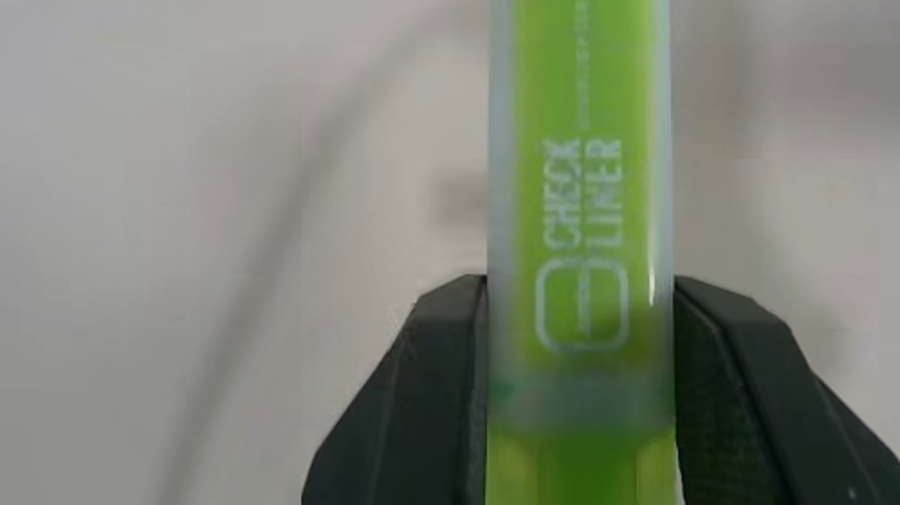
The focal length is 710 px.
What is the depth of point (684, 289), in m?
0.091
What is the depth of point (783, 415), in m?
0.067
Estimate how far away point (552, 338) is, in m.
0.091
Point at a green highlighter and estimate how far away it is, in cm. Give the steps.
Location: (581, 451)
Edges: (489, 270), (671, 270)
Apparent size = 671 - 489 = 182 px
Physical size: about 2.4 cm
Depth = focal length * physical size / apparent size = 710 * 2.4 / 182 = 9.4 cm
